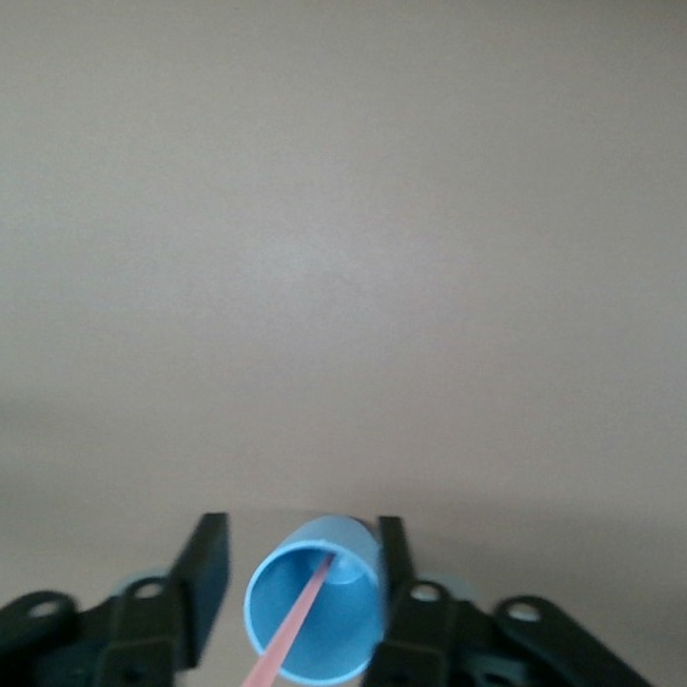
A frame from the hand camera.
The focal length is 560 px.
Q1. Does the ray from the fingers go within 5 cm of the pink chopstick? Write 1 for yes and 0 for no.
A1. 0

Q2. At what distance from the camera does the pink chopstick appear? Measure in cm.
A2. 22.1 cm

